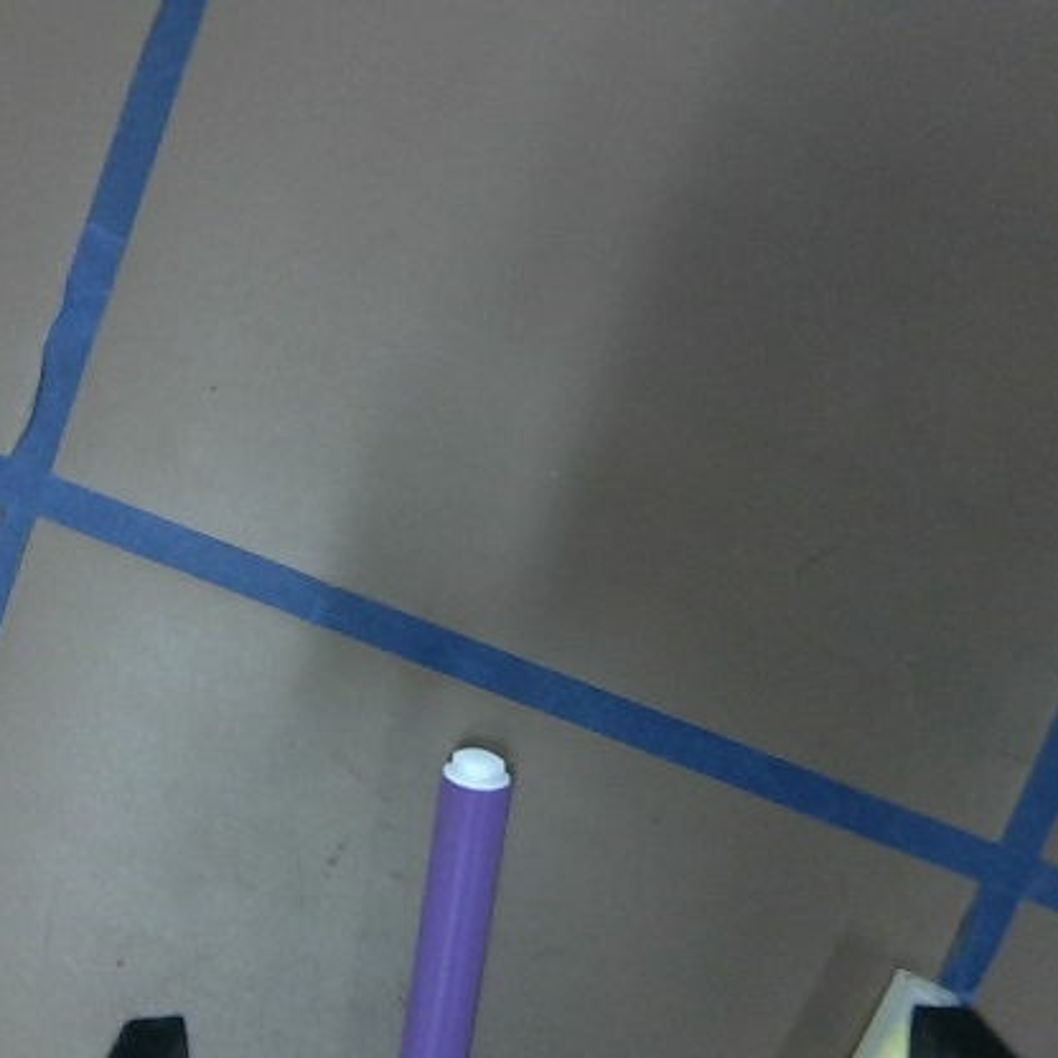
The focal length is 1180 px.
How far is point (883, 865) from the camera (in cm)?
27.3
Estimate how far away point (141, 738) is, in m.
0.273
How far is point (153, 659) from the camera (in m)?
0.270
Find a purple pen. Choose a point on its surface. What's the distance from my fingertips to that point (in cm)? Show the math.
Where the fingertips would meet: pixel (540, 1037), depth ≈ 16.0 cm
Purple pen: pixel (474, 799), depth ≈ 26.0 cm
Forward = object depth - fingertip depth = 26.0 - 16.0 = 10.0 cm
Right of the fingertips ≈ -0.7 cm
Down from the fingertips ≈ -1.7 cm
Distance = √(forward² + right² + down²) = √(10.0² + (-0.7)² + (-1.7)²) = 10.2 cm
